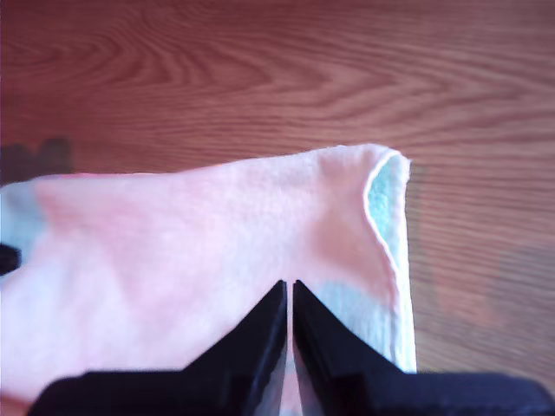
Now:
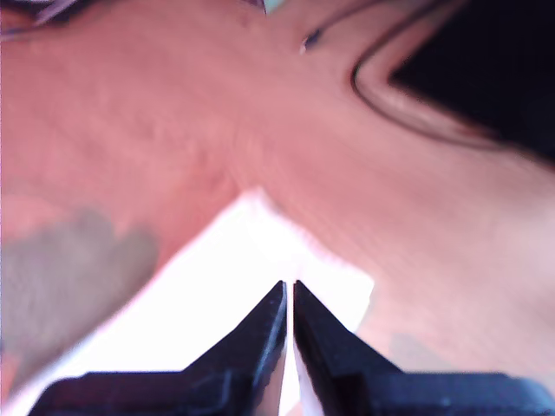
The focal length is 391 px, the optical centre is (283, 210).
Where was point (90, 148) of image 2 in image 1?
[4, 106]
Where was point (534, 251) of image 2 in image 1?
out of view
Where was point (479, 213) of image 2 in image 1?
out of view
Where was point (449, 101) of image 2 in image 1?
out of view
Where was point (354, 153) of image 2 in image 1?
out of view
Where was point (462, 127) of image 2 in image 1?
out of view
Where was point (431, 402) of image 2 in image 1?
on the gripper
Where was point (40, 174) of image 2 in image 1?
out of view
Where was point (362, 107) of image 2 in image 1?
out of view
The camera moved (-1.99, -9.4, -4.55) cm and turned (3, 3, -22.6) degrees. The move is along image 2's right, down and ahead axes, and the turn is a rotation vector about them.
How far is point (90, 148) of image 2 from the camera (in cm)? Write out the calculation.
Same point in image 1: (4, 106)
Lens distortion: small
Without the rotation = (4, 106) rotated by (-3, -3, 22.6) degrees = (38, 20)
Shift in y = 20 − 148 = -128 px
Pixels from centre = 20 − 210 = -190 px
Depth = (focal length × move down − pixels from centre × move ahead) ÷ shift = (391 × (-9.4) − (-190) × (-4.55)) ÷ (-128) = (-3675.4 − 864.5) ÷ (-128) = -4539.9 ÷ (-128) = 35.5 cm
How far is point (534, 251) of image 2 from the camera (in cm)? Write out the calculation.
Same point in image 1: out of view, so can't triangulate
Depth ≈ 25.5 cm
